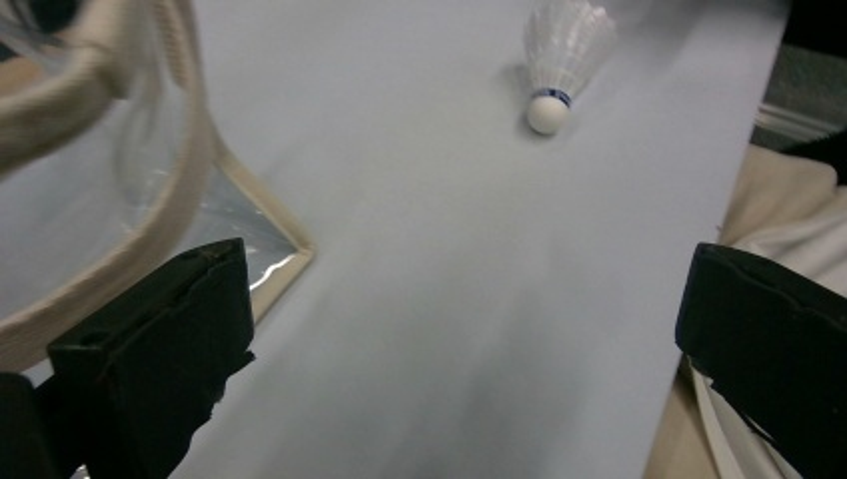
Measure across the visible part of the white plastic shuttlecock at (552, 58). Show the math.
Actual span ≈ 5.3 cm
Endpoints: (523, 38), (586, 81)
Apparent span = √((586 − 523)² + (81 − 38)²) = 76 px
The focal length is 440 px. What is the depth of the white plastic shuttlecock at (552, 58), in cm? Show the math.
Depth = focal length × actual span / apparent span = 440 × 5.3 / 76 = 30.7 cm
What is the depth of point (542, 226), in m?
0.253
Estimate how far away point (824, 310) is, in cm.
6.2
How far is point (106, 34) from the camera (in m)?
0.066
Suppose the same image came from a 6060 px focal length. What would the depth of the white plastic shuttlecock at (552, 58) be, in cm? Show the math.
Depth = focal length × actual span / apparent span = 6060 × 5.3 / 76 = 422.6 cm
